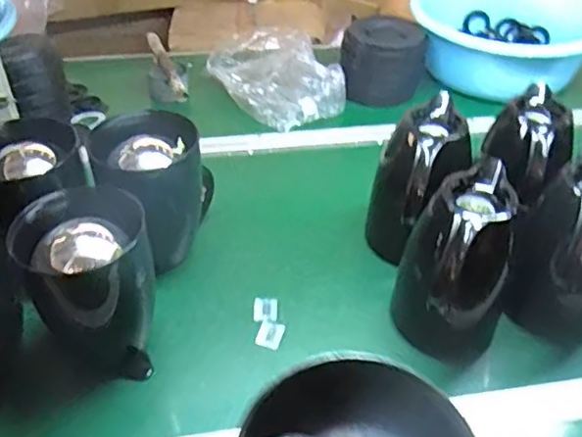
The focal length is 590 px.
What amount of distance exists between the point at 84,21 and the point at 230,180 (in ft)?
3.163

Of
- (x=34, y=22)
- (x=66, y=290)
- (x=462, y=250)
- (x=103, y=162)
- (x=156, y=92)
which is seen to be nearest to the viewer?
(x=462, y=250)

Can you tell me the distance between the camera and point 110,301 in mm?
649

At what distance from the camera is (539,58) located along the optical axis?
45.65 inches

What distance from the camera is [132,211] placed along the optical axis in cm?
62.1

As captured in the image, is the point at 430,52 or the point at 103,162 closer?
the point at 103,162

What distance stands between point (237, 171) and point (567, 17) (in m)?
0.870

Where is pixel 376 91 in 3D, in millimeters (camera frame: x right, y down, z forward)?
(167, -247, 1156)

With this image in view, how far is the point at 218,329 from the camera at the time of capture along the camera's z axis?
721mm

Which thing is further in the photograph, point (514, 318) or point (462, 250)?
point (514, 318)

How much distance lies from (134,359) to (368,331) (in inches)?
10.98

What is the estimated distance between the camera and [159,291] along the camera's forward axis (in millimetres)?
771

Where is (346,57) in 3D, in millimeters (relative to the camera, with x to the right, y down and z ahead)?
(105, -306, 1128)

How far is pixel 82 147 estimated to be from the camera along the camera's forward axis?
69.1 centimetres

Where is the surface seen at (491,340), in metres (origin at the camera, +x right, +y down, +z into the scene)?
(0.241, 0.146, 0.714)

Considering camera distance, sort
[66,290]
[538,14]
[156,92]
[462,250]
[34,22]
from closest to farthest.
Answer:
[462,250] < [66,290] < [156,92] < [538,14] < [34,22]

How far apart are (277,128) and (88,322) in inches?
20.89

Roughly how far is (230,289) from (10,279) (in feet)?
0.856

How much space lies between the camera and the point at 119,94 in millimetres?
1657

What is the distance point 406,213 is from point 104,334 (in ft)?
1.214

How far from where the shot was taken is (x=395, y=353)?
27.61 inches

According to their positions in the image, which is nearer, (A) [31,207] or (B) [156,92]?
(A) [31,207]

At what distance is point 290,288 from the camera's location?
0.790 metres
